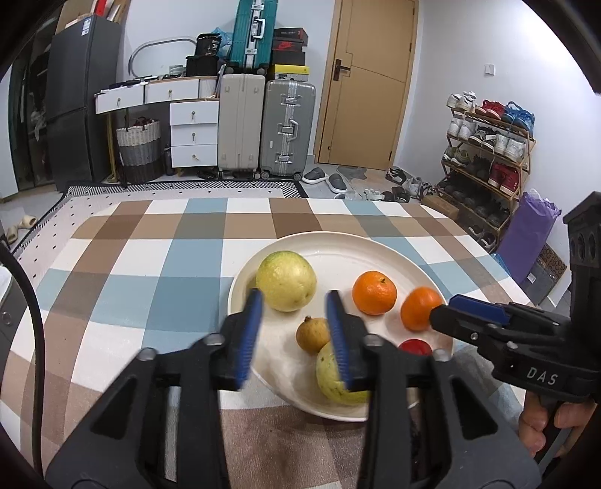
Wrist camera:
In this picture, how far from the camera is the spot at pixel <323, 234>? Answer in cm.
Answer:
26.8 cm
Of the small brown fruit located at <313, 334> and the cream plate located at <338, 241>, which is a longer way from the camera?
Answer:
the cream plate
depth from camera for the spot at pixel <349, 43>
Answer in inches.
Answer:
73.9 in
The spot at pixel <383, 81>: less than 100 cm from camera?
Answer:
no
